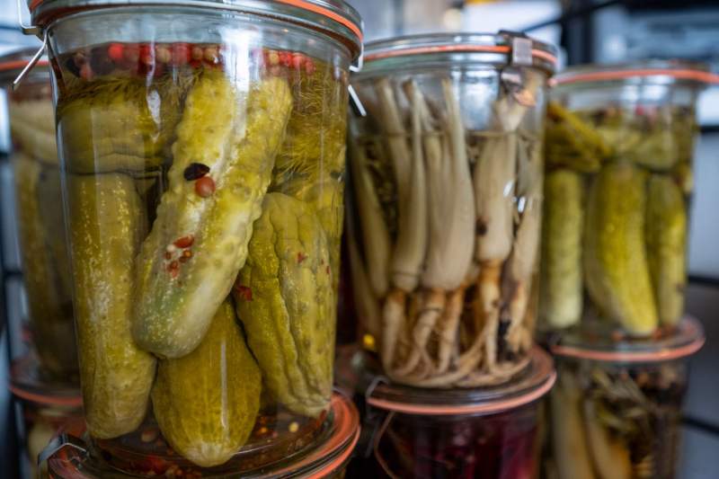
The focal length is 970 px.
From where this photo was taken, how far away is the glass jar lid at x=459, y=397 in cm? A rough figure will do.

50cm

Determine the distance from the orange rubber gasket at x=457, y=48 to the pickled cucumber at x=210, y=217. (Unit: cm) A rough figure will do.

17cm

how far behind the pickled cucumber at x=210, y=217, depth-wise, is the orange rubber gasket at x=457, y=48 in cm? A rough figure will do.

10cm

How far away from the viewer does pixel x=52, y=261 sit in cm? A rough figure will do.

52cm

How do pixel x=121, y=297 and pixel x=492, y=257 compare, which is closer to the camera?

pixel x=121, y=297

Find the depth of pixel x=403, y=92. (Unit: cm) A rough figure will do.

49cm

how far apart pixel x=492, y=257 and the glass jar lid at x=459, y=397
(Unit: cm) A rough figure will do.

7cm

